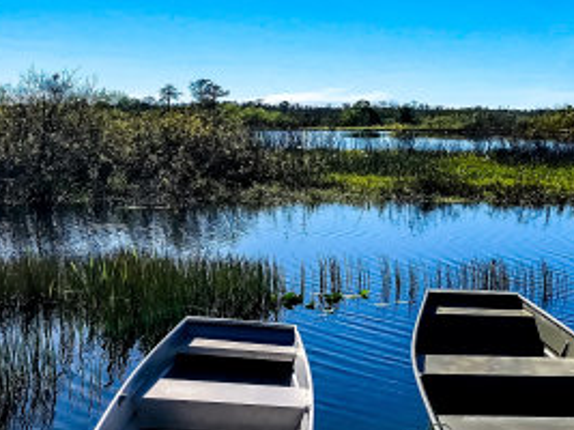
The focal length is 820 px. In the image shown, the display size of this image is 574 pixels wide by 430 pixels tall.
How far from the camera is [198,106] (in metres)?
48.5

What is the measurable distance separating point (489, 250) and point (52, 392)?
51.6 ft

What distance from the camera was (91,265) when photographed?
17764 millimetres

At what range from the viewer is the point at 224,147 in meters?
40.4

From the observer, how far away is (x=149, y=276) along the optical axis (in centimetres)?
1726

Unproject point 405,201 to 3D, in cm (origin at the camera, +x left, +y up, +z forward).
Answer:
(-538, 64, 3697)

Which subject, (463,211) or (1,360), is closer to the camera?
(1,360)

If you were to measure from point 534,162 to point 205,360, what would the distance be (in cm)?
3987

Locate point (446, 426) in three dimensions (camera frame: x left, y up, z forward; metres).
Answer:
(-1.75, -2.31, 9.04)

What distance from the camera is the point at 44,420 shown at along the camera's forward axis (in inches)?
461

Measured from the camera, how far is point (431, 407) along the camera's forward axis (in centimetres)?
969

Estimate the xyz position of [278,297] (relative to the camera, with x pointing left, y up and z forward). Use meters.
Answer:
(0.17, -1.80, 18.19)

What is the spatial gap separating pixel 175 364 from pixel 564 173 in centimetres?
3613

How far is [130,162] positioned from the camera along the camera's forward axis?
38.0 metres

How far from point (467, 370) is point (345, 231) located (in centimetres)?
1727

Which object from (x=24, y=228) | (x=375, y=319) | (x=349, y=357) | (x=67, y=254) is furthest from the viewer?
(x=24, y=228)

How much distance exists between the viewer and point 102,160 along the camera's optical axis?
3729cm

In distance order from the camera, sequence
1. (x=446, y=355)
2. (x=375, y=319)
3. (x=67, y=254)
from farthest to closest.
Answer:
1. (x=67, y=254)
2. (x=375, y=319)
3. (x=446, y=355)

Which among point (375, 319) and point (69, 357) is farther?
point (375, 319)

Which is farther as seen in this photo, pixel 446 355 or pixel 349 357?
pixel 349 357

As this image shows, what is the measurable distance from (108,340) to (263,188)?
2345 centimetres

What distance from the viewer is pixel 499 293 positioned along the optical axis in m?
14.9

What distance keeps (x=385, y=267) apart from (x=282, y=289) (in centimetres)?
317
